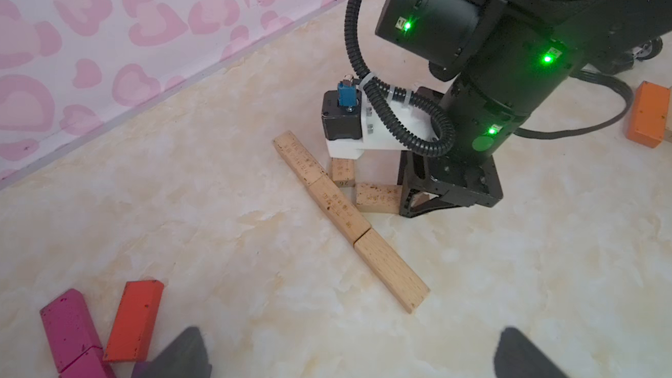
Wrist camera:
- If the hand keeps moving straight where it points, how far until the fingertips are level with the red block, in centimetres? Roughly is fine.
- 14 centimetres.
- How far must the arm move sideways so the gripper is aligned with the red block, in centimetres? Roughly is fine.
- 19 centimetres left.
